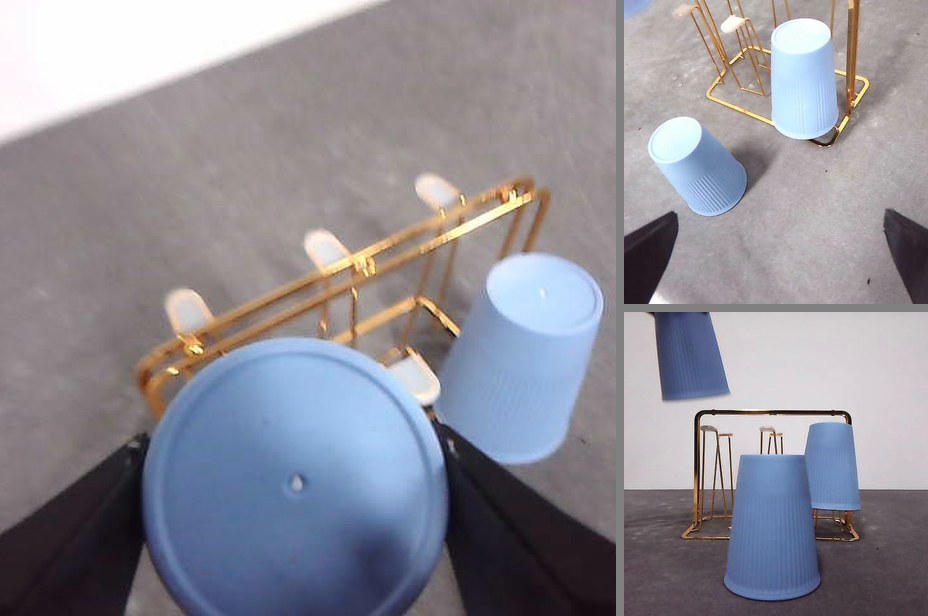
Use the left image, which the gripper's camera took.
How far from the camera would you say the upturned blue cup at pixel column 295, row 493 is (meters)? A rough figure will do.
0.11 m
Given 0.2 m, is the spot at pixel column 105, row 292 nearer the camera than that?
no
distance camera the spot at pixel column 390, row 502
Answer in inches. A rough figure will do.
4 in
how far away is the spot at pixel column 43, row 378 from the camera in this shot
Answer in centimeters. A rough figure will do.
44 cm
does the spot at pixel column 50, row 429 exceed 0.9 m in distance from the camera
no
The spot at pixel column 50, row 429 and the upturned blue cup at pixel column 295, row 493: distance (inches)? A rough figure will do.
14 in
